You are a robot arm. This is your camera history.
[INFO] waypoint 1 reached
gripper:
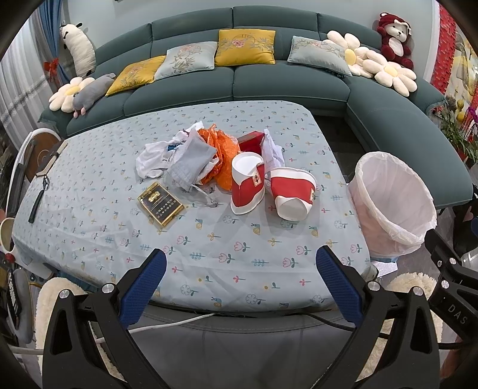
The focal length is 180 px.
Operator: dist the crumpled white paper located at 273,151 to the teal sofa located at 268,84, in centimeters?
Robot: 71.2cm
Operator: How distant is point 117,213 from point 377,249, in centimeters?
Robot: 54.4cm
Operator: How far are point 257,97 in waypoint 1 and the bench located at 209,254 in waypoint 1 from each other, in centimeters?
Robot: 88.2cm
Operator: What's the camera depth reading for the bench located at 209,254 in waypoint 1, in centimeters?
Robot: 27.2cm
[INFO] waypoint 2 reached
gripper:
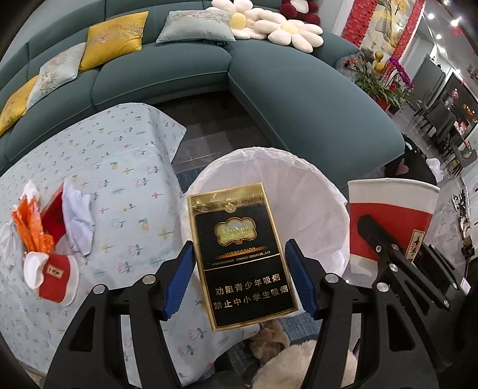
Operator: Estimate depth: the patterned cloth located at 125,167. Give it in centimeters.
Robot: 27.4cm
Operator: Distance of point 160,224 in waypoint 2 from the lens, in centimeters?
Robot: 23.7cm
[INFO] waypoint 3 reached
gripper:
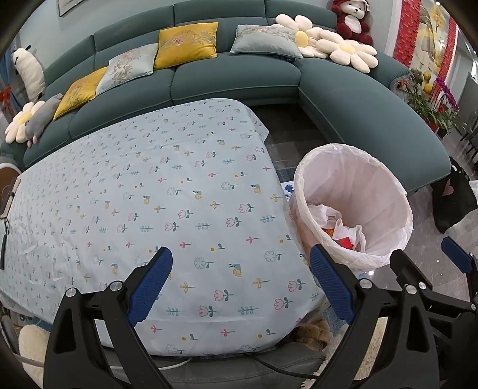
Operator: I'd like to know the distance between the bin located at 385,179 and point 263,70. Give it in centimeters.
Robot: 81.0cm
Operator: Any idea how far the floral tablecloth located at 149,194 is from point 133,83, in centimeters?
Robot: 89.9cm
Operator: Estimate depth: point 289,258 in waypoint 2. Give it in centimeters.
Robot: 10.3cm
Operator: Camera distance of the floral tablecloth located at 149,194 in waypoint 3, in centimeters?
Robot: 30.4cm
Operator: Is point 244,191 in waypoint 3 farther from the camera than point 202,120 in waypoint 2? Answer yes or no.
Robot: no
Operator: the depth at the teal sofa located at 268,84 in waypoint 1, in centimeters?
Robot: 85.6cm
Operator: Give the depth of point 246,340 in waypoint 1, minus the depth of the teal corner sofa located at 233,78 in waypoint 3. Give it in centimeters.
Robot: -59.9cm
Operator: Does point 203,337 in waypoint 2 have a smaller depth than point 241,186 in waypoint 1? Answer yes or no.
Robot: yes
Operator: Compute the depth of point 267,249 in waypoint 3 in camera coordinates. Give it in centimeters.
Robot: 24.6cm
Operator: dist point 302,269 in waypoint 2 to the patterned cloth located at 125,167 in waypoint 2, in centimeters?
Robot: 31.1cm
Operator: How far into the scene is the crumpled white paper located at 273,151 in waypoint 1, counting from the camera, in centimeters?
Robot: 36.2cm
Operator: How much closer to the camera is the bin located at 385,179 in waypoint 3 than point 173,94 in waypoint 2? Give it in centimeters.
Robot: 47.6cm
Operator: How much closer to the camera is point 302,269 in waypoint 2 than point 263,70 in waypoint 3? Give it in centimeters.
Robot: 71.3cm
